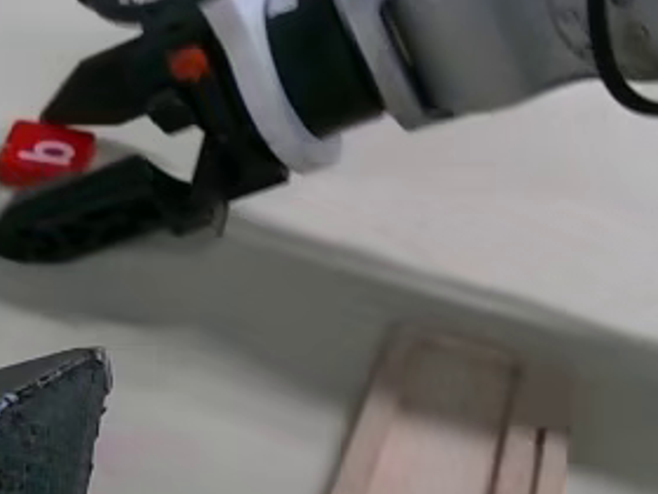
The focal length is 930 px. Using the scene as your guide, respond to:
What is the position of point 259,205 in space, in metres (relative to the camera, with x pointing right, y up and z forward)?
(-0.026, 0.015, 0.358)

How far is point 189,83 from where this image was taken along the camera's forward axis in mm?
295

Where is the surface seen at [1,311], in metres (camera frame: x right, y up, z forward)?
(-0.102, -0.020, 0.291)

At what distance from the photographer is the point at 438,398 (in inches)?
11.28

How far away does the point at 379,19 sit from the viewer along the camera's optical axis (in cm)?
27.3

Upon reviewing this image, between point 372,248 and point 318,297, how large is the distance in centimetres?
3.9

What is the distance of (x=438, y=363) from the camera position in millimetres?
300

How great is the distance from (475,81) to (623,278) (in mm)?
123

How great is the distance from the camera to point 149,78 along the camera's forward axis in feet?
0.989

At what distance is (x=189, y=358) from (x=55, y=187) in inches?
3.32

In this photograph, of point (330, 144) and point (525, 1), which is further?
point (330, 144)

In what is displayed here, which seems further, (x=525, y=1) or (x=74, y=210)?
(x=74, y=210)

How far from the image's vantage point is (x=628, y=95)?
268 millimetres

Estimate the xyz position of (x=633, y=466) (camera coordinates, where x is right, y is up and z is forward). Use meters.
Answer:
(0.093, -0.067, 0.278)

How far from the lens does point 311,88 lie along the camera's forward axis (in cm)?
29.0

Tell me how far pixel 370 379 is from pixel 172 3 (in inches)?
4.99

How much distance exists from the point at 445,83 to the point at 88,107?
0.125m

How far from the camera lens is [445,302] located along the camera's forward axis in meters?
0.330

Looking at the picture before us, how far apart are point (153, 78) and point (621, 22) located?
142 mm

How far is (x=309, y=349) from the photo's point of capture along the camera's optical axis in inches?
11.77
